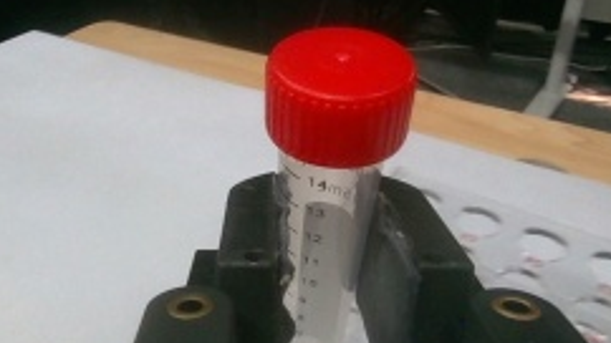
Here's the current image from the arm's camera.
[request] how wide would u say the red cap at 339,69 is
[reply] about 1.7 centimeters
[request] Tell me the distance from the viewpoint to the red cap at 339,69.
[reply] about 6.4 centimeters
